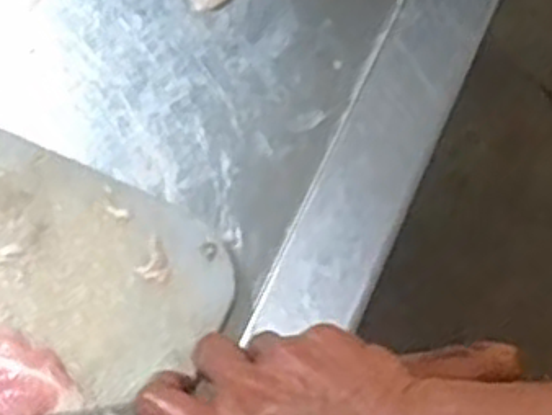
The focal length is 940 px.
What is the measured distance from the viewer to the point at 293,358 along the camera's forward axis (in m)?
0.41

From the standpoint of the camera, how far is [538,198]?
57.03 inches

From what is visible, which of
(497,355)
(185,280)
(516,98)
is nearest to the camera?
(497,355)

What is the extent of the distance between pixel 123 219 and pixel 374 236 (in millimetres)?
138

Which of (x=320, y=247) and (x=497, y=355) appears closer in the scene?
(x=497, y=355)

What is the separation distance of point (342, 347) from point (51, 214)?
0.18 m

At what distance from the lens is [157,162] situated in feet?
1.79

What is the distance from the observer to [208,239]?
0.51 meters

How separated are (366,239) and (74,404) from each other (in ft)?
0.59

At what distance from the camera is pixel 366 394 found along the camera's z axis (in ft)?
1.33

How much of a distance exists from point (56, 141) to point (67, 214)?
64 mm

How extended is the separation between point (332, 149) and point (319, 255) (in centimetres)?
6.9

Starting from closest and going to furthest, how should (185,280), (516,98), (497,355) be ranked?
1. (497,355)
2. (185,280)
3. (516,98)

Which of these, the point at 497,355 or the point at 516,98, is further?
the point at 516,98

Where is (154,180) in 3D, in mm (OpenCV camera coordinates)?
(-70, -16, 541)

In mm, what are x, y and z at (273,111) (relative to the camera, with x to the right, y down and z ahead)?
(-2, -57, 563)

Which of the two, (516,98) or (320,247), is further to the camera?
(516,98)

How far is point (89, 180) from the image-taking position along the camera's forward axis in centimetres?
51.8

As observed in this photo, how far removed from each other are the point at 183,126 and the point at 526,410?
26.2cm

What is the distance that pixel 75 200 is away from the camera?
512 mm

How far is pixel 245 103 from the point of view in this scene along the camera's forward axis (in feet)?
1.85

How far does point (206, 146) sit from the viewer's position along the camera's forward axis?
0.55m

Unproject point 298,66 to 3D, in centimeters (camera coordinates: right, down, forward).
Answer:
(1.3, -8.6, 57.4)
